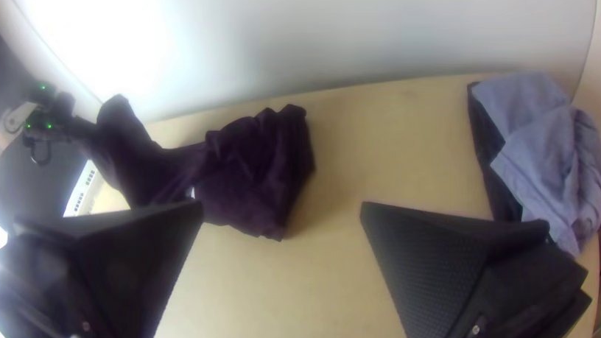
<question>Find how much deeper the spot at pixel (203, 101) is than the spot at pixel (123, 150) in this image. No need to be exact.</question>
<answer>37cm</answer>
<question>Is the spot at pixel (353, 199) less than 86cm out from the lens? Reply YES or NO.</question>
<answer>YES</answer>
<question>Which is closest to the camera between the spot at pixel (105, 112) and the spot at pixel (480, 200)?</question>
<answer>The spot at pixel (480, 200)</answer>
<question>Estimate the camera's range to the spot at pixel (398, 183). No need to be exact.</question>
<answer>34cm</answer>
